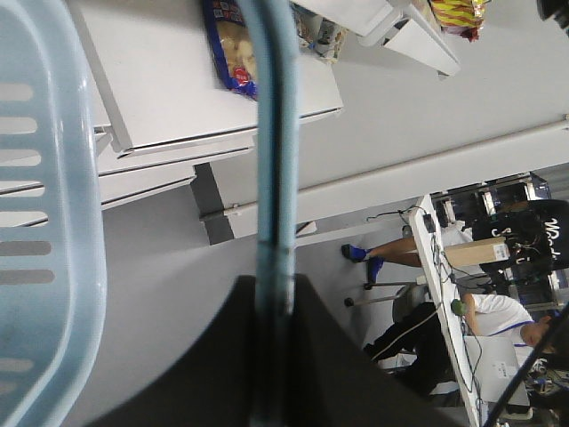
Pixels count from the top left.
Is the point at (491, 67) nearer to the point the photo was taken from than the slotted basket wall at (44, 223)?
a: Yes b: No
Answer: b: No
How much distance separates the camera from the point at (78, 51)?
a: 0.23 m b: 0.34 m
Answer: a: 0.23 m
Find the depth of the point at (526, 88).
a: 5.19 m b: 1.21 m c: 1.96 m d: 3.19 m
Answer: b: 1.21 m
Is the point at (381, 142) less than 0.6 m away from where the picture was taken?
a: Yes b: No
Answer: b: No
What's the range from the camera to the point at (197, 299)?
a: 1.83 m b: 2.67 m
Answer: a: 1.83 m
Which one is closer to the lens, the point at (238, 23) or the point at (490, 124), in this image?
a: the point at (238, 23) b: the point at (490, 124)
Answer: a: the point at (238, 23)
